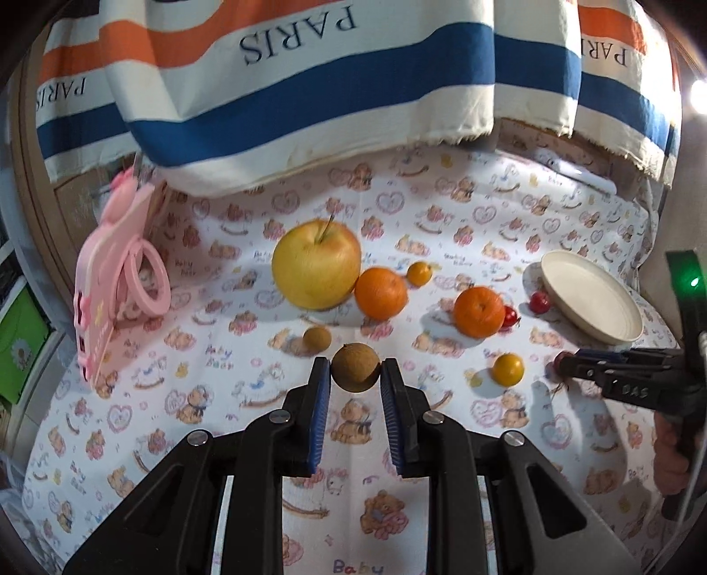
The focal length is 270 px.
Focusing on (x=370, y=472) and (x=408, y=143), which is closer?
(x=370, y=472)

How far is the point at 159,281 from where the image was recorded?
28.7 cm

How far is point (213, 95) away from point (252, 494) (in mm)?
317

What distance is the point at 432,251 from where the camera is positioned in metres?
0.36

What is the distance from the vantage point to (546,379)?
0.656ft

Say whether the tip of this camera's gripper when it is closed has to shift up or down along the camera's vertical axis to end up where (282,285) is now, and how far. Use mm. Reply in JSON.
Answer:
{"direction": "up", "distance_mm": 43}

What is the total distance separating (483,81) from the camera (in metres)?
0.16

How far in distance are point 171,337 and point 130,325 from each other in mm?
86

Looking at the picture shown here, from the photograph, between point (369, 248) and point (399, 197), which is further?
point (369, 248)

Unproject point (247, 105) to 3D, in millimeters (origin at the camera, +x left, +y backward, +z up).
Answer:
(108, -214, 195)

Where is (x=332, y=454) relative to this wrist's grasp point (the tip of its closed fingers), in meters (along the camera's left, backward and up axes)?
(0.013, -0.033, -0.074)

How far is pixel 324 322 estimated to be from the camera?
261 mm

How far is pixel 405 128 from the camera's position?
22.9 cm

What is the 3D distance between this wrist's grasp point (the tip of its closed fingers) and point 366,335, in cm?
11.9

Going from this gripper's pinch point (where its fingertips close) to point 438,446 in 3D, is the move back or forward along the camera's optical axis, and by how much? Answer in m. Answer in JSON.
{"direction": "back", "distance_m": 0.068}

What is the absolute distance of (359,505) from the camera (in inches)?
5.30

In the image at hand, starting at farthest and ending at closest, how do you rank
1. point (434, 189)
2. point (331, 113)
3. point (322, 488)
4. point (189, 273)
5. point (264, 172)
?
point (189, 273)
point (434, 189)
point (264, 172)
point (331, 113)
point (322, 488)

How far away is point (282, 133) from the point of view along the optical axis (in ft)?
0.76

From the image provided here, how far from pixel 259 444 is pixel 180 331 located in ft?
0.83

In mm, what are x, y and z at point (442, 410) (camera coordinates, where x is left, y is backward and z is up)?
(-70, -188, -89)

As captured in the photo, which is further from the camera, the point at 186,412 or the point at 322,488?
the point at 186,412

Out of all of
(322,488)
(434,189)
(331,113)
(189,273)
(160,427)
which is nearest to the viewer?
(322,488)

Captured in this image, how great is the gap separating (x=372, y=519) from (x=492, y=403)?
5.17 inches

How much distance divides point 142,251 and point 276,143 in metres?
0.20

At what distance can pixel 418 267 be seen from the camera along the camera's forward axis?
0.29 m

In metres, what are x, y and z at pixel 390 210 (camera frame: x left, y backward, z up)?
(-0.049, -0.337, 0.110)

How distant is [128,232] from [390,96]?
11.48 inches
